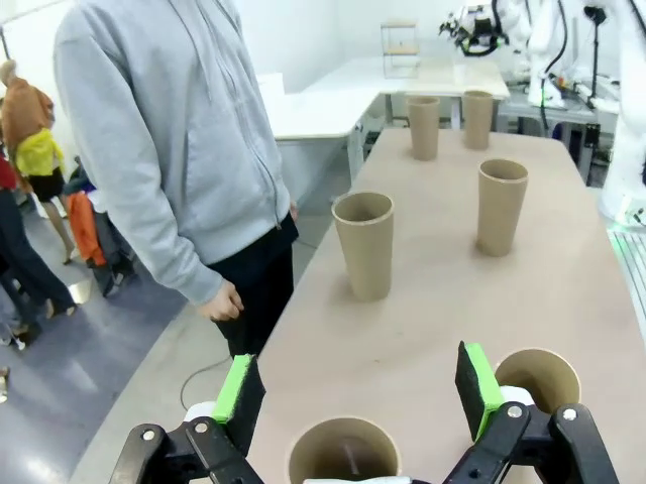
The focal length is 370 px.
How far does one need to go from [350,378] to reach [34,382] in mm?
2154

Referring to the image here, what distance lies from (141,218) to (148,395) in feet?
4.29

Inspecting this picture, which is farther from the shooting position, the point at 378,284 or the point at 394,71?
the point at 394,71

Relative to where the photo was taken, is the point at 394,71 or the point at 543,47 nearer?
the point at 543,47

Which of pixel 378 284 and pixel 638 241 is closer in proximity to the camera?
pixel 378 284

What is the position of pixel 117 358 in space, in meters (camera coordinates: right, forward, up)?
(-1.114, 1.685, -0.585)

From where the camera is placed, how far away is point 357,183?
2.955 ft

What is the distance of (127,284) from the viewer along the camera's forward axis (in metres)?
2.17

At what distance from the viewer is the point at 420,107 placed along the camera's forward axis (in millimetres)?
854

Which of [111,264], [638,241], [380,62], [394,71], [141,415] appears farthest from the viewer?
[380,62]

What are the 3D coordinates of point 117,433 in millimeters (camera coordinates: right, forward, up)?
(-948, 1332, -838)

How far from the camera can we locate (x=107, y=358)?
1691mm

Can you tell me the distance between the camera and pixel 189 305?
1948 mm

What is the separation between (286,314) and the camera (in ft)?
1.92

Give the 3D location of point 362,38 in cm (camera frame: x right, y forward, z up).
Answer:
(37.2, 325.0, 211.1)

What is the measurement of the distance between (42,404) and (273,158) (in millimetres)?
1915

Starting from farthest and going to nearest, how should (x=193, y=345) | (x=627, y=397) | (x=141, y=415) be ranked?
(x=193, y=345), (x=141, y=415), (x=627, y=397)

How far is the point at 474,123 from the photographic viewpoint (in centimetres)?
91.8

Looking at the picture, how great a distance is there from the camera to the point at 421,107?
853 millimetres

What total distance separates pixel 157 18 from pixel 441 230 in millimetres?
644

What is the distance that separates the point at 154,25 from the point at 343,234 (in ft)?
1.46

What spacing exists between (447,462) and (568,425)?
1.187ft

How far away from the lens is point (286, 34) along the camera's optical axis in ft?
7.38
